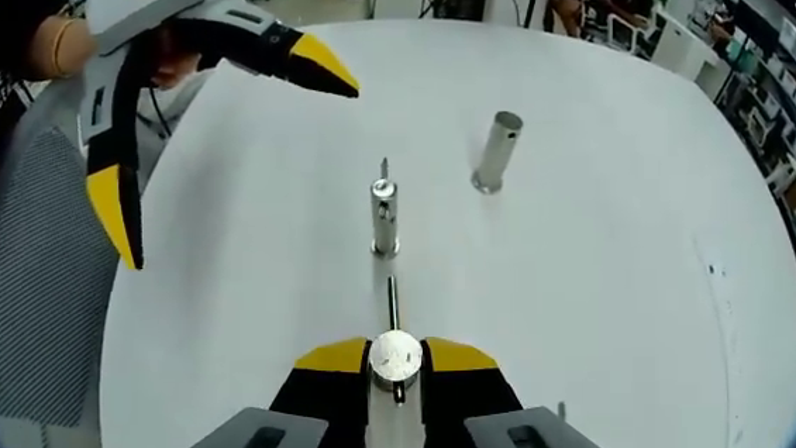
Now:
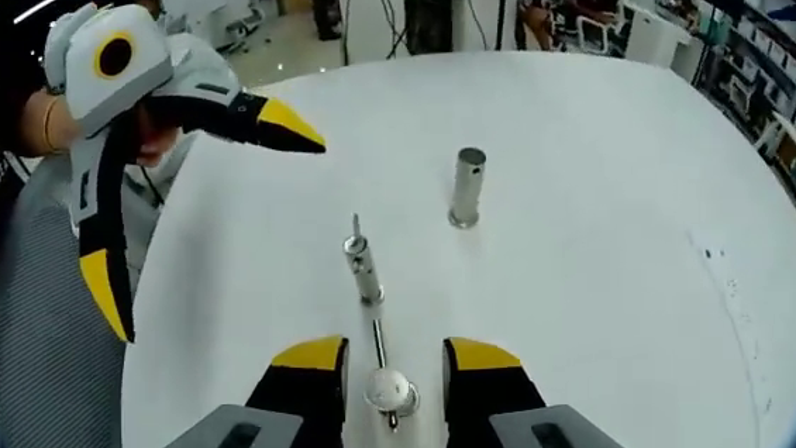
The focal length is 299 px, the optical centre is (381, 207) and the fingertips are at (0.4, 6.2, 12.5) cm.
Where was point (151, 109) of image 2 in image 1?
[175, 32]
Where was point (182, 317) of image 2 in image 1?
[182, 252]
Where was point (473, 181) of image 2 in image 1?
[505, 146]
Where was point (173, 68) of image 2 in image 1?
out of view
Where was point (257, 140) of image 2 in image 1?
[285, 75]
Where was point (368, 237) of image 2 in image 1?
[396, 183]
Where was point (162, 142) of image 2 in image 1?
[182, 66]
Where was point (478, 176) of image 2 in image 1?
[511, 142]
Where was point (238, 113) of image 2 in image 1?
[270, 43]
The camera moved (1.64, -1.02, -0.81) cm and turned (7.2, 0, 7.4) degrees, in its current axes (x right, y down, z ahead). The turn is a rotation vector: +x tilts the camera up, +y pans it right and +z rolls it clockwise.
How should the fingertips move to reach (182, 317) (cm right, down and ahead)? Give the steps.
In image 1: (182, 252)
Lens distortion: too large to triangulate
Depth by eye ≈ 19.8 cm
Right of the camera ≈ -16.8 cm
Down from the camera ≈ 9.3 cm
From the fingertips = (right, down, depth) − fingertips = (-16.8, 9.3, 19.8) − (0.4, 6.2, 12.5) = (-17.2, 3.1, 7.3) cm
Would closing now pinch that exact spot? no
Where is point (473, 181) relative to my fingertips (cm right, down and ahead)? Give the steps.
In image 1: (505, 146)
Lens distortion: too large to triangulate
Depth by eye ≈ 19.6 cm
Right of the camera ≈ 6.2 cm
Down from the camera ≈ -1.8 cm
From the fingertips = (right, down, depth) − fingertips = (6.2, -1.8, 19.6) − (0.4, 6.2, 12.5) = (5.8, -8.0, 7.1) cm
Would closing now pinch that exact spot? no
